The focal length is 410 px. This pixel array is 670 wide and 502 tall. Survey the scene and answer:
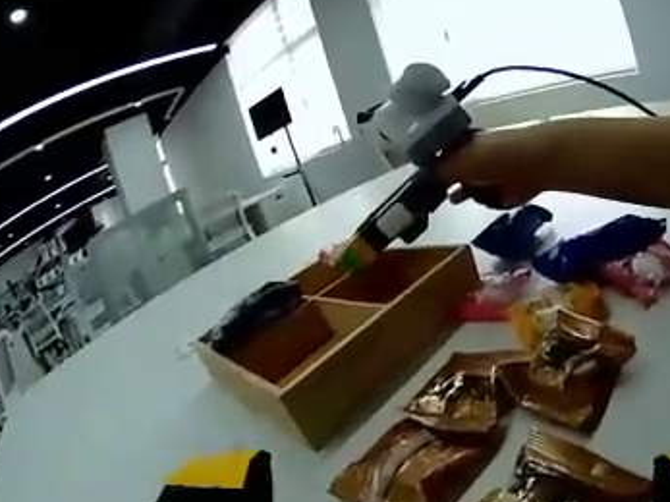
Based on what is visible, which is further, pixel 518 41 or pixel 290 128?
pixel 290 128

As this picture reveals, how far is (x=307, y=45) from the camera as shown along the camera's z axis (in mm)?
3392

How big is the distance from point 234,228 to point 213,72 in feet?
8.138

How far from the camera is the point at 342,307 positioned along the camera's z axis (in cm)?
32.4

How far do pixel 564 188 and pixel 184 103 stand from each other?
6.126m

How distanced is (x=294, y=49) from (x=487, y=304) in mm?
3826

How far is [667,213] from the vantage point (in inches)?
12.55

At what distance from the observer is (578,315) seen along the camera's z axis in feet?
0.670

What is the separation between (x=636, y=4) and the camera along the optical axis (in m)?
1.420

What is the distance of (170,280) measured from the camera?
51.28 inches

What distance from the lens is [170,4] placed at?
10.306ft

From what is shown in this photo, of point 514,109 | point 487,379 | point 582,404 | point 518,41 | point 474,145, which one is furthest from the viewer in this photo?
point 514,109

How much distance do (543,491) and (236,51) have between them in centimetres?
489.9

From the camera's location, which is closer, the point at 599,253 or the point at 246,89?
the point at 599,253

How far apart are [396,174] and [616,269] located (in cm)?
118.3

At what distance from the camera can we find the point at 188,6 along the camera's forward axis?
10.935 feet

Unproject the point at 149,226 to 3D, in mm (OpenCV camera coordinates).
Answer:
(-666, -88, 1326)

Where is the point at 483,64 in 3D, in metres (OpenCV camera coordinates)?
(0.894, -1.238, 2.320)

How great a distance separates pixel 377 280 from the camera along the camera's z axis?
394 millimetres

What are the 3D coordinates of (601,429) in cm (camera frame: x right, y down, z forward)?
(12.2, 8.7, 14.9)

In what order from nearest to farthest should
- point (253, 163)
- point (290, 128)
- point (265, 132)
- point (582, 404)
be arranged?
point (582, 404) → point (265, 132) → point (290, 128) → point (253, 163)

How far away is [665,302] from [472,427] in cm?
16.5

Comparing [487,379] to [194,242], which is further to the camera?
[194,242]
